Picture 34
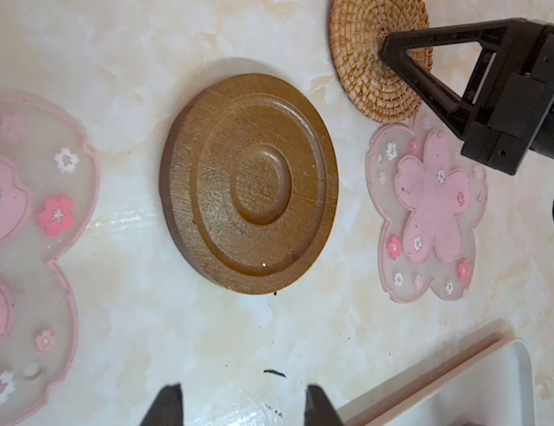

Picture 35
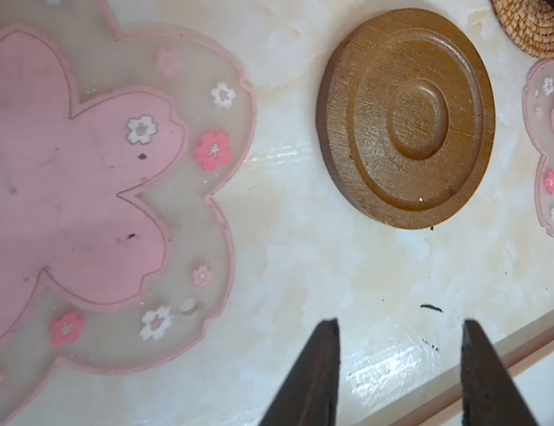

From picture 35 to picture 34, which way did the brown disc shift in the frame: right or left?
left
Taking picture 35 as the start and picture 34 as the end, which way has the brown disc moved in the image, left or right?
left
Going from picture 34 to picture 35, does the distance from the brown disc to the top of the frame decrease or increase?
decrease
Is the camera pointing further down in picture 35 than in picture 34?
yes
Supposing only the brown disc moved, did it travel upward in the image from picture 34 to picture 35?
yes
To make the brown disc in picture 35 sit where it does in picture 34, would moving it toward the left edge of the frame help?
yes
